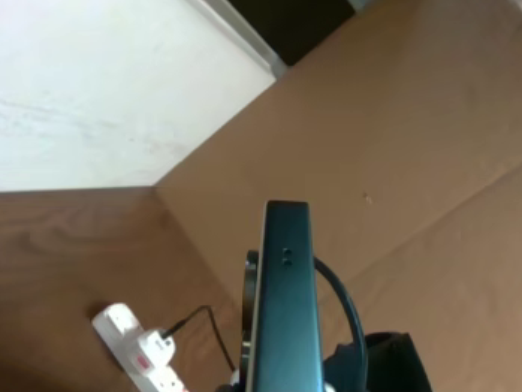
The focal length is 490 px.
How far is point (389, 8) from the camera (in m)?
0.888
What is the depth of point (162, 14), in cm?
52.1
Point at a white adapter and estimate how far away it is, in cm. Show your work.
Location: (141, 349)
Endpoints: (133, 383), (172, 355)
Apparent span = sqrt((172 - 133)**2 + (383 - 355)**2) = 48 px
Real span ~ 6.2 cm
Depth = focal length * real span / apparent span = 490 * 6.2 / 48 = 63.3 cm
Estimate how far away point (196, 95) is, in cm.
78.5
